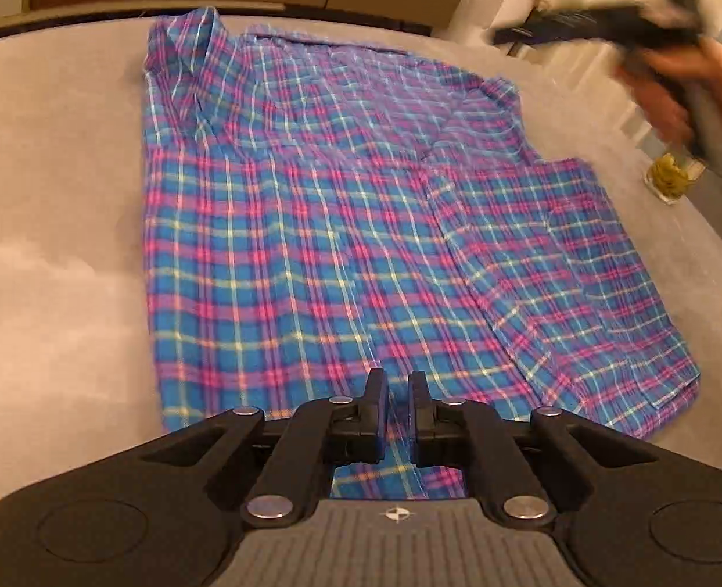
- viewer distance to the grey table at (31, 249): 18.6 cm.
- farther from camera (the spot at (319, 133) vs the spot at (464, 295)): The spot at (319, 133).
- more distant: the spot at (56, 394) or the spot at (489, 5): The spot at (489, 5).
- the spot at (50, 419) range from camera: 15.1 cm.
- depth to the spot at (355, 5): 130.5 cm.
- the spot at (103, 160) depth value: 23.9 cm.
